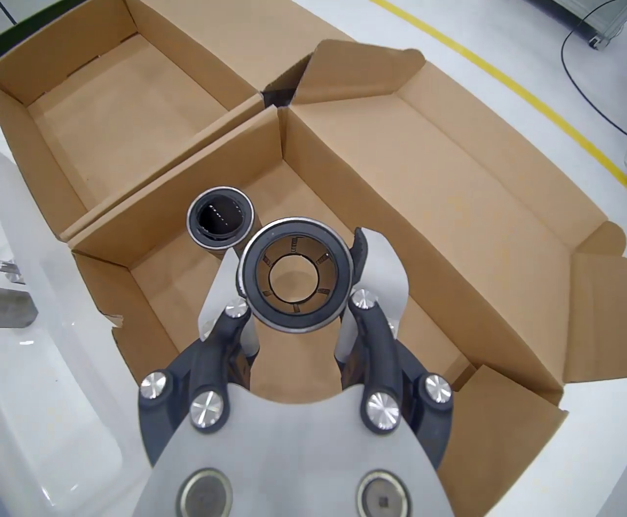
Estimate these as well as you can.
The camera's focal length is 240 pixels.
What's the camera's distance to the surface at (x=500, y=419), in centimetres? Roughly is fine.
16
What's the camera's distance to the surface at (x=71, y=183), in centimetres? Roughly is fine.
26
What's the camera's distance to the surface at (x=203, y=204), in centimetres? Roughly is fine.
18
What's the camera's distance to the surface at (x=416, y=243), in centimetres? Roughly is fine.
19
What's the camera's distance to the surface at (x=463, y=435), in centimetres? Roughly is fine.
17
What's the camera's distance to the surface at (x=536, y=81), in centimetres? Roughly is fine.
124
